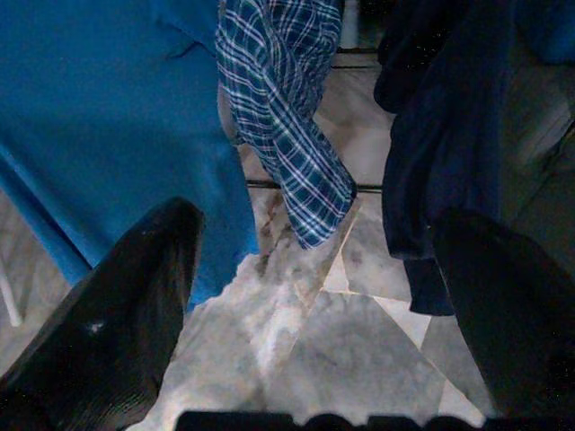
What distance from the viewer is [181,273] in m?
0.080

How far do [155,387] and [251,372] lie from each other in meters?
0.755

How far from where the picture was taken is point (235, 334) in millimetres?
815

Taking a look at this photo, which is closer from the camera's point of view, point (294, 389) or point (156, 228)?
point (156, 228)

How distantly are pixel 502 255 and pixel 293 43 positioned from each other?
33.1 cm

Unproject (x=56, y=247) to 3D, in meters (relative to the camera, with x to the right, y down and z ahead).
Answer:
(-0.251, 0.038, 0.386)

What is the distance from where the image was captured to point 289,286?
872 millimetres

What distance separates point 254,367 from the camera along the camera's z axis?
0.769 m

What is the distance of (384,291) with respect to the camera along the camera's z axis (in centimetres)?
84.8

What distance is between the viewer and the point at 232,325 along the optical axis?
826 millimetres

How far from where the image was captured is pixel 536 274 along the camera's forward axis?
0.067 m

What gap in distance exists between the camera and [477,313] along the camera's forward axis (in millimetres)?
82

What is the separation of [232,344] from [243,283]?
0.148 m

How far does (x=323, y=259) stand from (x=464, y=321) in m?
0.829

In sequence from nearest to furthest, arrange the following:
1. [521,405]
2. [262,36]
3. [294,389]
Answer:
[521,405] → [262,36] → [294,389]

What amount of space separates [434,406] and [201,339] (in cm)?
50.0

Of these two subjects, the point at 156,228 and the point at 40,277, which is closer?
the point at 156,228

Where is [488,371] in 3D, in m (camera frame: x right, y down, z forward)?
(0.043, 0.035, 0.079)

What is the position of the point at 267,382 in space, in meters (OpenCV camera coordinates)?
(-0.046, 0.355, 0.750)

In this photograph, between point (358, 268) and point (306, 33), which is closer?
point (306, 33)

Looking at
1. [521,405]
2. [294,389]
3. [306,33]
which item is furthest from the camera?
[294,389]

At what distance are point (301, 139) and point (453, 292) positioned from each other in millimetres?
208

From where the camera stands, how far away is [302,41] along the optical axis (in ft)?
1.171
